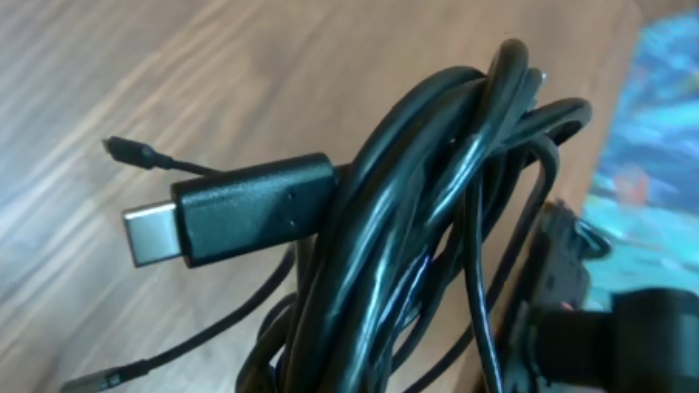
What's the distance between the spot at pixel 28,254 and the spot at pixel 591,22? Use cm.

Looks like 67.3 centimeters.

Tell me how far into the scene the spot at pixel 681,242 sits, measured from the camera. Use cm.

Estimated at 107.3 centimeters.

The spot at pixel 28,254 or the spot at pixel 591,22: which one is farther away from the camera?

That would be the spot at pixel 591,22.

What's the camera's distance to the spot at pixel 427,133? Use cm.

9.1 centimeters or so.

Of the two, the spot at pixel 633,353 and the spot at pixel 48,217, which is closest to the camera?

Going with the spot at pixel 48,217.

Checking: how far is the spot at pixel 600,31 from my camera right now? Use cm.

Roughly 67.2 centimeters.

